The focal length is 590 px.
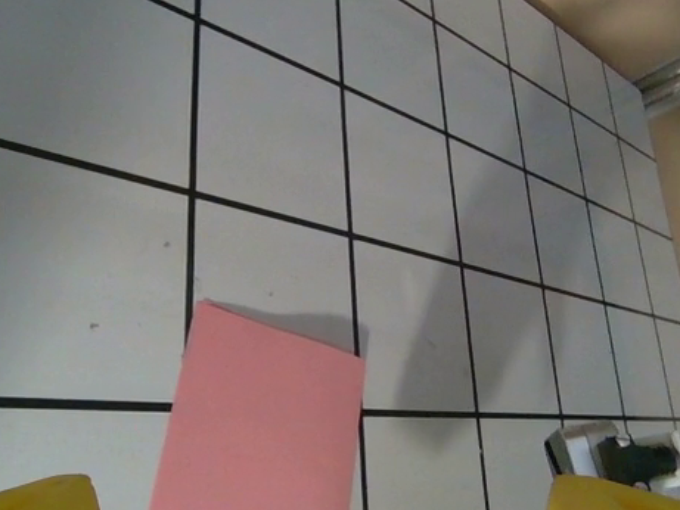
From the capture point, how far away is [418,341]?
1.148 feet

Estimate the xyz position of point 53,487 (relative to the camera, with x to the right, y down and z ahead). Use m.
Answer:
(-0.042, 0.034, 0.081)

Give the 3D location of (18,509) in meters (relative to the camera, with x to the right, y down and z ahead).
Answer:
(-0.044, 0.035, 0.075)

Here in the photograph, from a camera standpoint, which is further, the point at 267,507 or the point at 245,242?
the point at 245,242

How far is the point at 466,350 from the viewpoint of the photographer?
0.378 m

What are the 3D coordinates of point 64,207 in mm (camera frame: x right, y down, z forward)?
(-112, -20, 233)

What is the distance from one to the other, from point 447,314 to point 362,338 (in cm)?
7.9

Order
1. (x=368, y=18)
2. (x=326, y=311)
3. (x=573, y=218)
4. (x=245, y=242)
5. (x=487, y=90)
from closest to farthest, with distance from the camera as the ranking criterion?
(x=245, y=242)
(x=326, y=311)
(x=368, y=18)
(x=487, y=90)
(x=573, y=218)

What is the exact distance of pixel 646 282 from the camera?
1.969ft

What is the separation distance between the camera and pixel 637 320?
56.3cm

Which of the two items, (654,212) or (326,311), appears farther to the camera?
(654,212)

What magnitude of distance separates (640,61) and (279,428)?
2.289ft

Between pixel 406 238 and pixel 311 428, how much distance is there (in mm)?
141

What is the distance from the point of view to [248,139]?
1.011 ft

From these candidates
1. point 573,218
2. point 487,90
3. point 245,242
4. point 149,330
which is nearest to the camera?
point 149,330

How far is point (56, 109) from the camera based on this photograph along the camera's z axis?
243mm

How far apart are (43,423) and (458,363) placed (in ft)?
0.806

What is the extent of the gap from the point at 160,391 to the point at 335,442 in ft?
0.317

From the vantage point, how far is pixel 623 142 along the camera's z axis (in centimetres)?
66.2

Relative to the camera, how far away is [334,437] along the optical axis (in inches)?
11.35

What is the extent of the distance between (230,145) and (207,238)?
0.179 ft

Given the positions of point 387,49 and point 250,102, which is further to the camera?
point 387,49

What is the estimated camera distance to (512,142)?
1.623 feet
